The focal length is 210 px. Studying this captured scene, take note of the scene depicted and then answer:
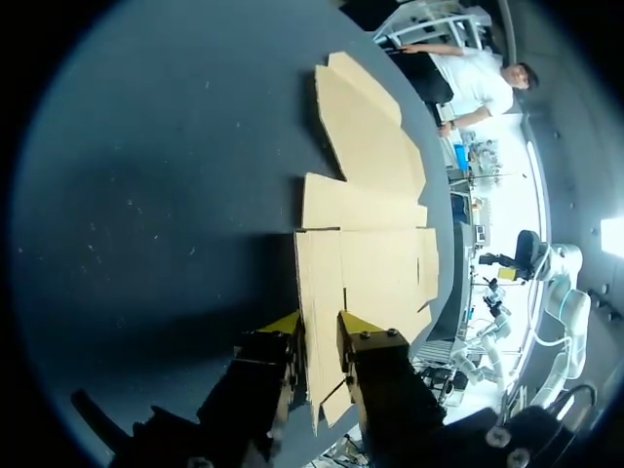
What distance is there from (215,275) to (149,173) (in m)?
0.062

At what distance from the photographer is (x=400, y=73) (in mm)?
388

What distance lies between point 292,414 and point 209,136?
19.8 centimetres

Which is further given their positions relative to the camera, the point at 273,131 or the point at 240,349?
the point at 273,131

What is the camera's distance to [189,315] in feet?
0.263

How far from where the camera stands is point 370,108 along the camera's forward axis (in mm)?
217

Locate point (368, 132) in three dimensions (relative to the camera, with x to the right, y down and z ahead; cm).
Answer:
(5.3, -12.3, 20.5)

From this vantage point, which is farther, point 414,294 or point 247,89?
point 414,294

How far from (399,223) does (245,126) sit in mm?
208

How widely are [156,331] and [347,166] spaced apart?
0.179m

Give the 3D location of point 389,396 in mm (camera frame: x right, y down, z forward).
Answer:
(22, 50, 50)

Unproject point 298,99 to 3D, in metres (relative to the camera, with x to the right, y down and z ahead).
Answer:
(-0.017, -0.112, 0.134)

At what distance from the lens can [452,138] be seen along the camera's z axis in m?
1.315

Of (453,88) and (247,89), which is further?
(453,88)

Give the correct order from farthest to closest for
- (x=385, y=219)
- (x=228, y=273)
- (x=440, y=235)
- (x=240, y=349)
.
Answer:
(x=440, y=235)
(x=385, y=219)
(x=228, y=273)
(x=240, y=349)

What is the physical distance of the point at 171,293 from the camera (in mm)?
75

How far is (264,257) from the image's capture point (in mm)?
114

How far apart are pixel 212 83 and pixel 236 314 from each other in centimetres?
13.8

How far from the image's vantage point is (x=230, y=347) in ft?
0.307

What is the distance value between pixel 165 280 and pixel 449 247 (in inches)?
27.49

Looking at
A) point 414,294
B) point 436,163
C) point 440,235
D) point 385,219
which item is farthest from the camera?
point 436,163

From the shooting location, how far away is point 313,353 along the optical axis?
0.124 m

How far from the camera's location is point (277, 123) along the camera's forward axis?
0.396 ft
